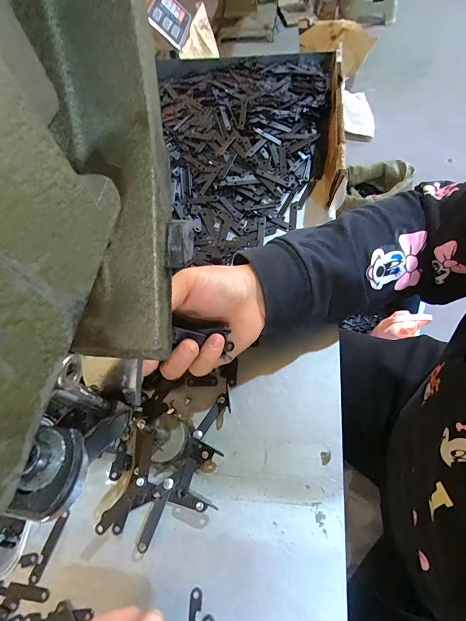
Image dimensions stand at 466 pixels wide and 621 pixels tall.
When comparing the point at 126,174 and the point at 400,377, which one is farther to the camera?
the point at 400,377

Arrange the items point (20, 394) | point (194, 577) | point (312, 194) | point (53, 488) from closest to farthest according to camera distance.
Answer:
point (20, 394) < point (53, 488) < point (194, 577) < point (312, 194)

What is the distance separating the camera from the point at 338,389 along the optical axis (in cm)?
29.8

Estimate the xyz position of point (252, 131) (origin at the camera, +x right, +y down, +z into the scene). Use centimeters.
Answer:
(2.7, -25.2, 46.0)

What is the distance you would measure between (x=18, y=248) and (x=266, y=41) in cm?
275.8

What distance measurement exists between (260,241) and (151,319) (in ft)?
0.84

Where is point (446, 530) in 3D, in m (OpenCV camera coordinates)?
(0.178, 0.182, 0.271)

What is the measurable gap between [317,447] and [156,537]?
14.8 cm

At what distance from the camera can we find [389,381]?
472mm

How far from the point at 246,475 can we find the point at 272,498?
0.087ft

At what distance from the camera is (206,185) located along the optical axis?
0.43m

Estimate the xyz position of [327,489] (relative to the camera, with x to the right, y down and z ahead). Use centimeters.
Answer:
(7.6, 14.4, 26.3)

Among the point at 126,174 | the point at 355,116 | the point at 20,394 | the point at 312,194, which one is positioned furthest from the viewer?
the point at 355,116

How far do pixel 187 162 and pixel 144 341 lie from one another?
0.37m

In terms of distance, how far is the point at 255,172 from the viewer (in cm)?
43.5

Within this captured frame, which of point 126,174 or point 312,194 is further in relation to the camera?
point 312,194

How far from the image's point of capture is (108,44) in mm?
111

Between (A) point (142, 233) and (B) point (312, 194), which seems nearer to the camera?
(A) point (142, 233)

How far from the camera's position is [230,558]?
24.7cm

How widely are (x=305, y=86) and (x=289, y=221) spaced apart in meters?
0.26

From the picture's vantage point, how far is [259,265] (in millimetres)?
274

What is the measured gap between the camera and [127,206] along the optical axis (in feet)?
0.44

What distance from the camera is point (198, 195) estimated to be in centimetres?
43.0
